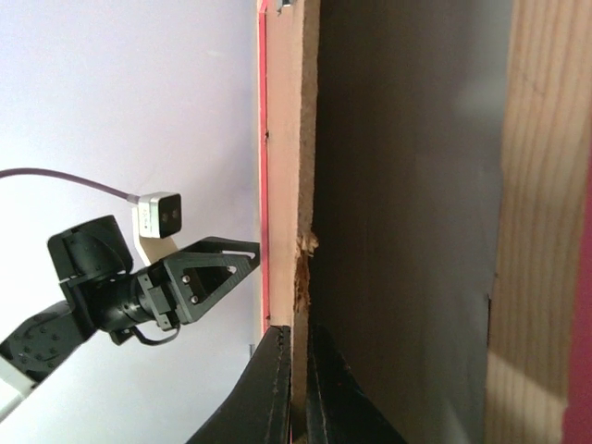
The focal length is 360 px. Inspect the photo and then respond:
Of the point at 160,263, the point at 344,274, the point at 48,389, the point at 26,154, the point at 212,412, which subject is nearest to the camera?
the point at 344,274

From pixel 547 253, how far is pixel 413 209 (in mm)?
48

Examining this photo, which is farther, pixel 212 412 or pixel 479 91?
pixel 212 412

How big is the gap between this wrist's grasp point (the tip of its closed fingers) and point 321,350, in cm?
2.0

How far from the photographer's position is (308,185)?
0.079 metres

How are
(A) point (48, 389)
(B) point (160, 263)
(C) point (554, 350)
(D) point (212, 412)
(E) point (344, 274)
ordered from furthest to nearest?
1. (D) point (212, 412)
2. (A) point (48, 389)
3. (B) point (160, 263)
4. (E) point (344, 274)
5. (C) point (554, 350)

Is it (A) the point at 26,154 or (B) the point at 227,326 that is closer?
(A) the point at 26,154

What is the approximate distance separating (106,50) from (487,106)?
0.653 m

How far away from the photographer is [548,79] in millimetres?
68

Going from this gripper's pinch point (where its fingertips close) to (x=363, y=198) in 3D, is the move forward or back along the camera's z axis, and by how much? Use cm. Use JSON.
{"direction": "forward", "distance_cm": 5.7}

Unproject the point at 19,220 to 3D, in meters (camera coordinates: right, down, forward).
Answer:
(-0.459, 0.001, 0.595)

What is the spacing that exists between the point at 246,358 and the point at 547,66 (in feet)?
2.495

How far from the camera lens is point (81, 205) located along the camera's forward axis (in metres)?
0.613

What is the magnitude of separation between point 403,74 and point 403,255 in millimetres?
60

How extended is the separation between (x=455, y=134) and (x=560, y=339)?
0.176ft

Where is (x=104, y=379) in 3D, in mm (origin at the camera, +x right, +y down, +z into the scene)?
(-363, 303, 680)

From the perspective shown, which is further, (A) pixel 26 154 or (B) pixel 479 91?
(A) pixel 26 154

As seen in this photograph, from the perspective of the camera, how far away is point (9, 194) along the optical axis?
1.915ft

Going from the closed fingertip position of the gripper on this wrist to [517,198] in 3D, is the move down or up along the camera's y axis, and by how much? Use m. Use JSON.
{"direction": "up", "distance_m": 0.038}

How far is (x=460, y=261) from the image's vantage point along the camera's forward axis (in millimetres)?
95

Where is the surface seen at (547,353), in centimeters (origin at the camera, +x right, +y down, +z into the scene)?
(5.0, 2.6, 7.1)

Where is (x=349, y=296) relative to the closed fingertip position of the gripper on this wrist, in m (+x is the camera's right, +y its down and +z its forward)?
(0.024, 0.003, 0.076)

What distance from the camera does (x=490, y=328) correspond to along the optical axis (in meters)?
0.085

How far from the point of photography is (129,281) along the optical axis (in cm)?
37.6

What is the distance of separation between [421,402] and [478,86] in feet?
0.313

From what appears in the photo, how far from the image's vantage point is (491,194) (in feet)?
0.277

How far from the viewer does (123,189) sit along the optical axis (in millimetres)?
623
